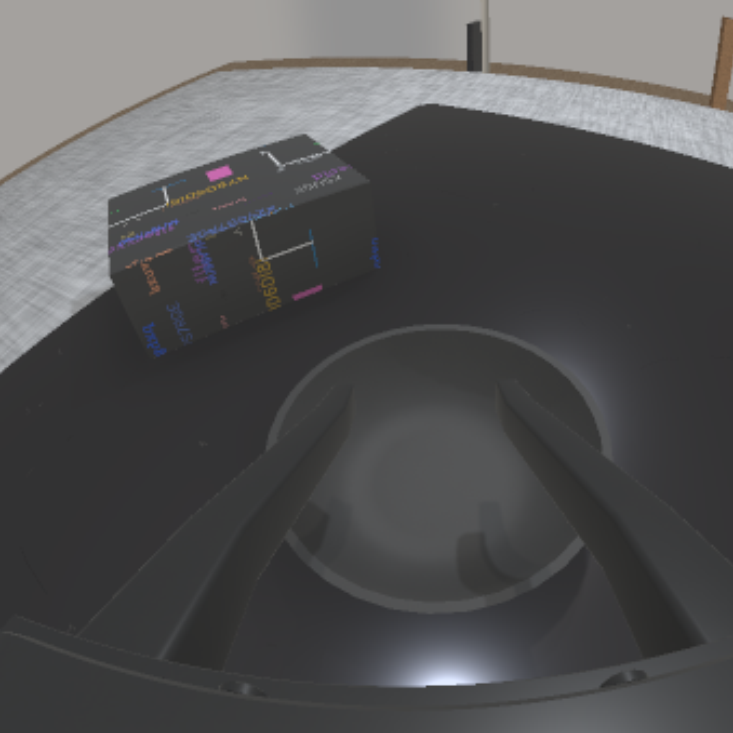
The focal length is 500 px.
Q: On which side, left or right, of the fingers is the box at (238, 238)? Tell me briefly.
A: Left, I think.
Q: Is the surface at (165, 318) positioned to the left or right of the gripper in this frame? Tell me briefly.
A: Left, I think.
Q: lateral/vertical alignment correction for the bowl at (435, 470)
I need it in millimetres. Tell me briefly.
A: You'd go 4 mm right and 32 mm down.
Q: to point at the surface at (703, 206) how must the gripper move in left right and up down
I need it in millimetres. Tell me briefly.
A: Adjust 195 mm right and 63 mm up.
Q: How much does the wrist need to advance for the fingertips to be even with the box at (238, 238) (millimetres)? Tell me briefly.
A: 77 mm ahead.
